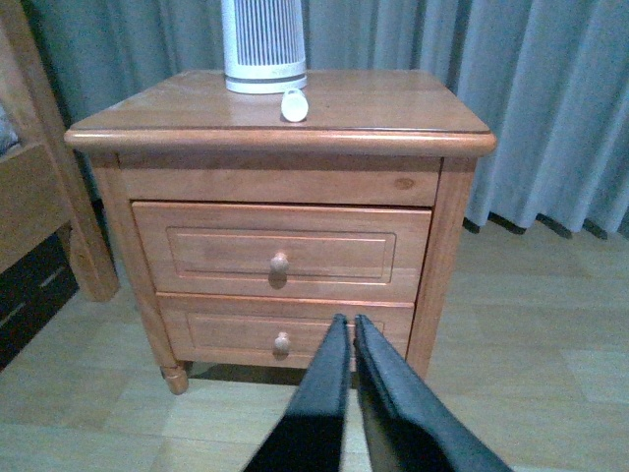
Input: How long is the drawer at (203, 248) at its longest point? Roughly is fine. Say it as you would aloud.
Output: Thirty-nine centimetres
